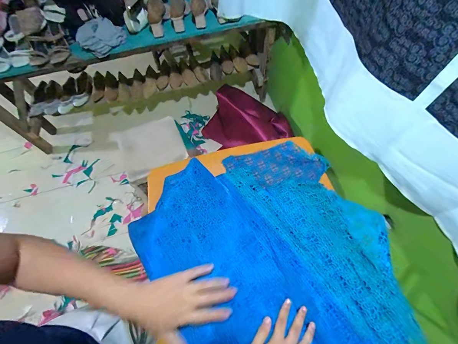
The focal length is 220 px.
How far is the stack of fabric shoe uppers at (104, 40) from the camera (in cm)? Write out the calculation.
Opposite edges: (86, 50), (117, 25)
Actual span ~ 18.2 cm
Span in the image = sqrt((117 - 86)**2 + (50 - 25)**2) = 40 px
Depth = focal length * actual span / span in the image = 220 * 18.2 / 40 = 100.1 cm
